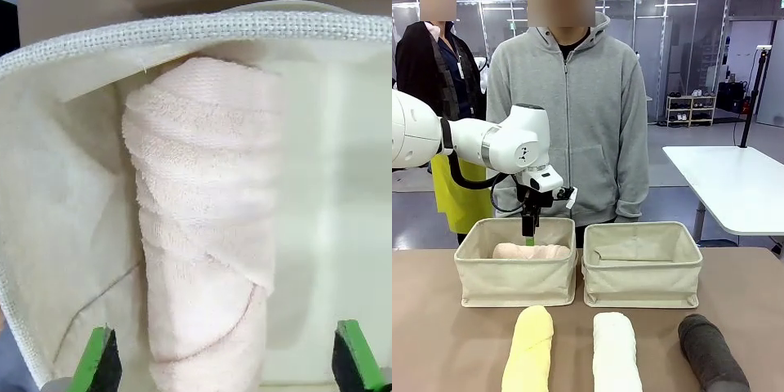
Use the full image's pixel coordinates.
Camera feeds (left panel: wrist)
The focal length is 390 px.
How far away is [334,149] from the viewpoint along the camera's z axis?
0.221 meters

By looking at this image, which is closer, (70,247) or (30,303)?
(30,303)

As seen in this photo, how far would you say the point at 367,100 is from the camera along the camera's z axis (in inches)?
8.18

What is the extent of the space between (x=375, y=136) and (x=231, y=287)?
4.91 inches

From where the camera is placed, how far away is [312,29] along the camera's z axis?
0.084 meters

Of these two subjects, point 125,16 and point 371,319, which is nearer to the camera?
point 125,16

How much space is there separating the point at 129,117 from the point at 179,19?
0.091 meters

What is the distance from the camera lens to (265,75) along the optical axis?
0.161 metres

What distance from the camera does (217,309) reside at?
19.6cm

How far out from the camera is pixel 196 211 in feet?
0.580

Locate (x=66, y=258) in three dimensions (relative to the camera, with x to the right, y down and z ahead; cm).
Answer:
(-6.2, 2.9, 17.8)

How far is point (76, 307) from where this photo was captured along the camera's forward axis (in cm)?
18.9

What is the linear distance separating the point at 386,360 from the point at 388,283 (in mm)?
80

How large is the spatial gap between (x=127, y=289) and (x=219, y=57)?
15.2 cm

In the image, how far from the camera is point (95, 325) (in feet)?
0.674

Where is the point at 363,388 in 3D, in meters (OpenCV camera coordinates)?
(0.048, 0.055, 0.094)

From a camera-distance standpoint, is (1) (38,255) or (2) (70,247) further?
(2) (70,247)
